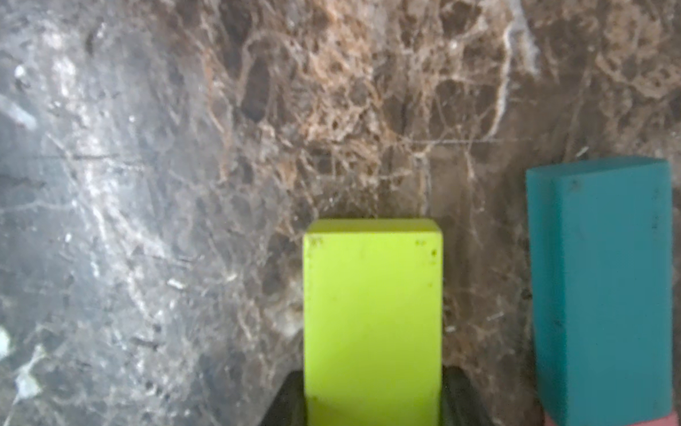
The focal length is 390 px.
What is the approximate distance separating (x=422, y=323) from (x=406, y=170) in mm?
34

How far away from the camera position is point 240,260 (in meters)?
0.099

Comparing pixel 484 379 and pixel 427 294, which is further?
pixel 484 379

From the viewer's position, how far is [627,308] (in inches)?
3.46

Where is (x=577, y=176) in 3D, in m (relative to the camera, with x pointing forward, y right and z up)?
(0.081, 0.053, 0.008)

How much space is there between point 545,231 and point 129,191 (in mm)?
99

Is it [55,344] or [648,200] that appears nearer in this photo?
[648,200]

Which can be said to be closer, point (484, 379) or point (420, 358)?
point (420, 358)

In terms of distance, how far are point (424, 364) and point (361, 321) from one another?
16 mm

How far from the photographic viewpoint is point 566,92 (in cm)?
9.1

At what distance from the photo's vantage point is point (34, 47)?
8.8 cm

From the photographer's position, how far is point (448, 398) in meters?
0.085

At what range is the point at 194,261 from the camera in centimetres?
9.9

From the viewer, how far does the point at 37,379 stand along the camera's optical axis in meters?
0.105

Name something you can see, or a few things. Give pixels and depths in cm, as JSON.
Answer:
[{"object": "lime brick", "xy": [371, 299], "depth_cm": 8.4}]

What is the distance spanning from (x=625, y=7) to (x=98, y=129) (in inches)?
5.11

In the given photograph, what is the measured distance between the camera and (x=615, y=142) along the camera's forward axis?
0.094m

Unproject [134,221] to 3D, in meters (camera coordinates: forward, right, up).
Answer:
(0.096, -0.048, -0.001)
